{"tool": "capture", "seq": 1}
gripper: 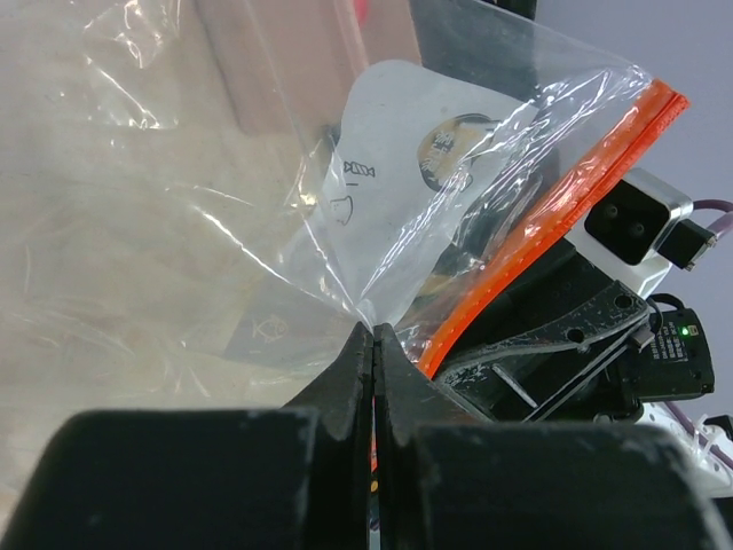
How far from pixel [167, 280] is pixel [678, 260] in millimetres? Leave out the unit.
327
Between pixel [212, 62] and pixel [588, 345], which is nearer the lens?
pixel [588, 345]
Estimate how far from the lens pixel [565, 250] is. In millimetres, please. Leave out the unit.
248
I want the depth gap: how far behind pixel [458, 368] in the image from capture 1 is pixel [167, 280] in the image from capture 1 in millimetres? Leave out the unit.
128
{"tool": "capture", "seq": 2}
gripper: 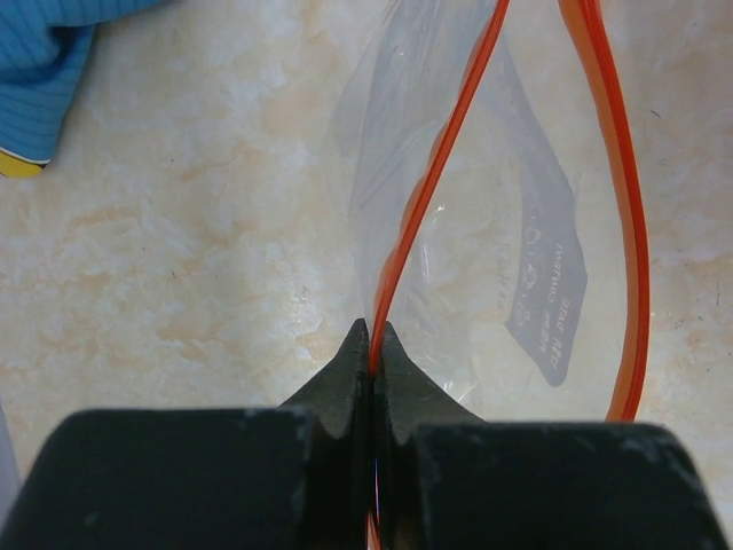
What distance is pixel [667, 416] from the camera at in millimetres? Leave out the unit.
304
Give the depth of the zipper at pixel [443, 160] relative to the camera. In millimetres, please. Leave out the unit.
313
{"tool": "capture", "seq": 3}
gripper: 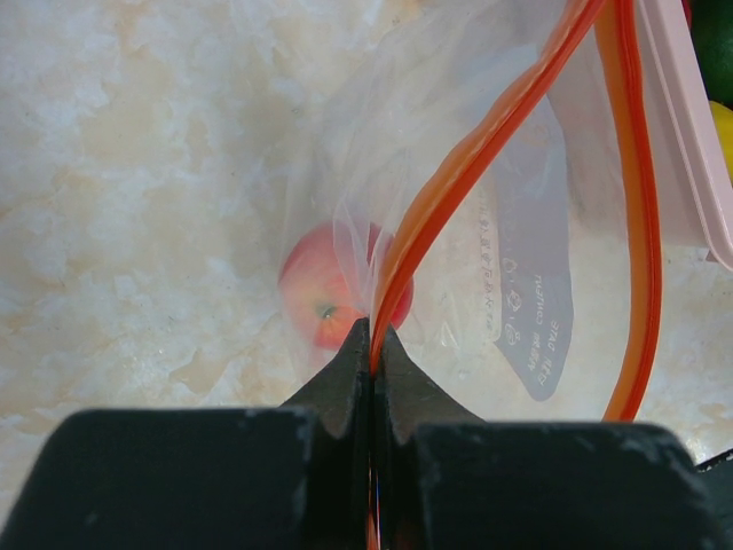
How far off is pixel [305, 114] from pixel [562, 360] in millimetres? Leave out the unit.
283
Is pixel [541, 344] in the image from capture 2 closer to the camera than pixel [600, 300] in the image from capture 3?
yep
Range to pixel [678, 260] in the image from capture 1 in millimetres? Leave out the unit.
244
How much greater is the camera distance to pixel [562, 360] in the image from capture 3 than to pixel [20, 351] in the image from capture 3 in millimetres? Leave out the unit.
69
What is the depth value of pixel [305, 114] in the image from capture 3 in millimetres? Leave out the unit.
322
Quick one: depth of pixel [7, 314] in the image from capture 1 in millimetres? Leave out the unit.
226
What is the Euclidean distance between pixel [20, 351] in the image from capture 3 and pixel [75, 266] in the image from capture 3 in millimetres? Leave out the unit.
68
